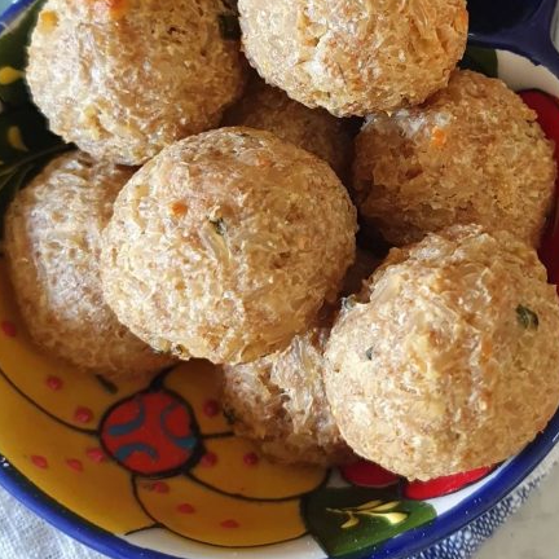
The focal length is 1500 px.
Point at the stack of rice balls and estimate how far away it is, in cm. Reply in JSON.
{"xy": [290, 184], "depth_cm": 24.4}
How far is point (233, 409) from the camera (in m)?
0.273
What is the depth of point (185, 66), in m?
0.259
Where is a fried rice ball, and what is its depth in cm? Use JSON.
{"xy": [228, 246], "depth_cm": 23.8}
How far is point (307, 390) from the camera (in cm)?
26.3
